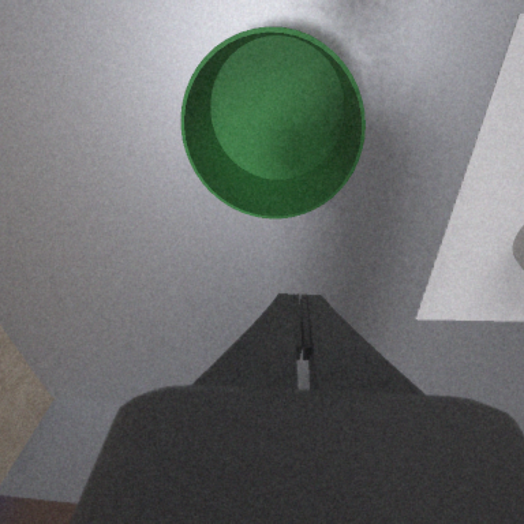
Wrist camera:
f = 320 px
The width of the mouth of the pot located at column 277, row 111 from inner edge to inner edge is 10.4 centimeters.
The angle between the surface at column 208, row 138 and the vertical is 7°.
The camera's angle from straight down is 39°.
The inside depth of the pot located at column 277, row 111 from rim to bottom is 5.1 centimeters.
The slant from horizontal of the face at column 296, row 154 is 0°.
